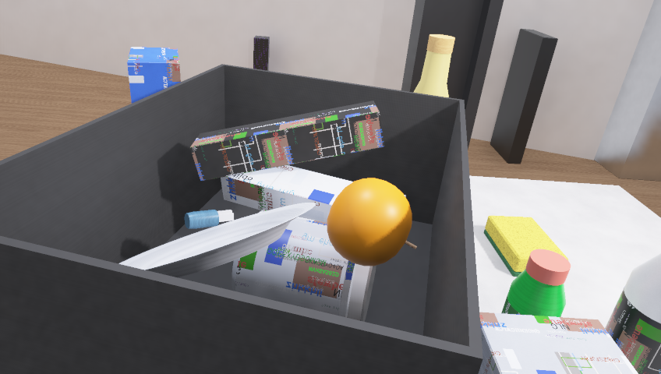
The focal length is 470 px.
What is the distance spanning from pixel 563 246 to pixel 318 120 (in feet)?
1.205

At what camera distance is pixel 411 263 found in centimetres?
52.5

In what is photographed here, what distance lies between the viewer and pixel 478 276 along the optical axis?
0.521 metres

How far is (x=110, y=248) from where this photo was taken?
1.385ft

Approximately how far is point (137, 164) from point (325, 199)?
0.181 metres

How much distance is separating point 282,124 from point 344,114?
0.062m

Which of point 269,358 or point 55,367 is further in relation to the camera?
point 55,367

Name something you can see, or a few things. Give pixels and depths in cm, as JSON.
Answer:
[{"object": "jar", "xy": [305, 273], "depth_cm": 38.2}, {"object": "plate", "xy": [217, 240], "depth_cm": 39.2}, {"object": "box", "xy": [288, 140], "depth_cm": 45.1}, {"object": "plug", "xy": [207, 218], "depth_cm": 40.9}]

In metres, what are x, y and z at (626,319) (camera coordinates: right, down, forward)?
(0.226, 0.101, 0.355)

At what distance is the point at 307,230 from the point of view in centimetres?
40.3

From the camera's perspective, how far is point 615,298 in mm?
507

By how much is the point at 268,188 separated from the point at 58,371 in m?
0.241

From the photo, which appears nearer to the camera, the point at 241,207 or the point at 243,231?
the point at 243,231

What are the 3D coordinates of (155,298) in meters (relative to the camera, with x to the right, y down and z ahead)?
(-0.081, 0.052, 0.215)

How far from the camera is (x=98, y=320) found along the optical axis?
231 mm

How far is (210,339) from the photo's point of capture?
0.714 feet

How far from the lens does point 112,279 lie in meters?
0.216

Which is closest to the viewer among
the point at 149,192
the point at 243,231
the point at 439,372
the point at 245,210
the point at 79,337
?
the point at 439,372
